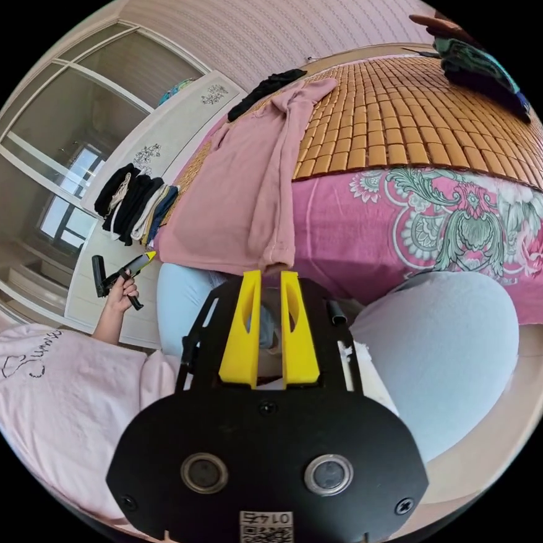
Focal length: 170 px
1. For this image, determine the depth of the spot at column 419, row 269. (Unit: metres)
I'd say 0.14 m.
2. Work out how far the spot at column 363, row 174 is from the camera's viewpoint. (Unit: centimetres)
It's roughly 18 cm from the lens.
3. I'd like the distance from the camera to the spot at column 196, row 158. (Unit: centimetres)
About 107 cm.
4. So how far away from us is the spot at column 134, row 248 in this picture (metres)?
Approximately 1.08 m.
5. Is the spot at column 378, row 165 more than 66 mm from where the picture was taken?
Yes
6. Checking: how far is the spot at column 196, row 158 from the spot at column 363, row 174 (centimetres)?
Approximately 134 cm.
